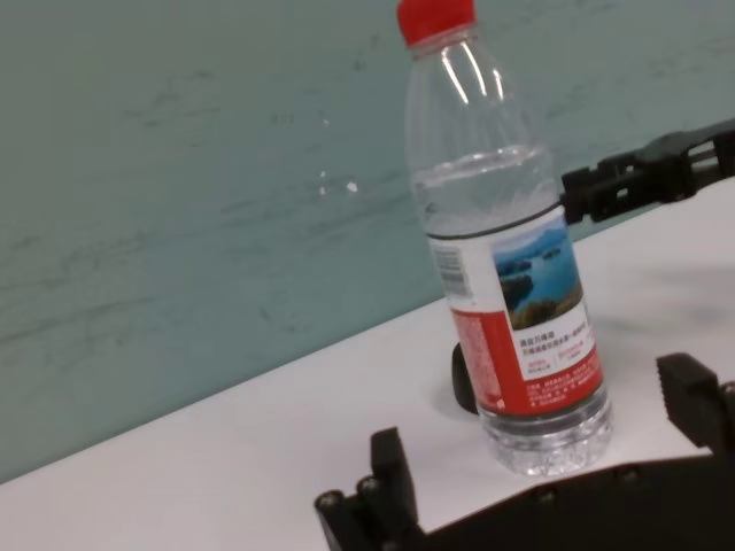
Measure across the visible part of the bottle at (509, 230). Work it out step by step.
Physical size ≈ 6.0 cm
Opposite edges: (431, 248), (564, 218)
Size in pixels = sqrt((564 - 431)^2 + (248 - 218)^2) = 136 px
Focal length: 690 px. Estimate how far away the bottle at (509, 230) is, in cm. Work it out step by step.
Distance = focal length * physical size / size in pixels = 690 * 6.0 / 136 = 30.4 cm
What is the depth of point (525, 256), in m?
0.294
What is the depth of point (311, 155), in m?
0.571
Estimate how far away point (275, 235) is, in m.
0.571
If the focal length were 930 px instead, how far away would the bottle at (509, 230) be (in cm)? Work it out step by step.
Distance = focal length * physical size / size in pixels = 930 * 6.0 / 136 = 41.0 cm
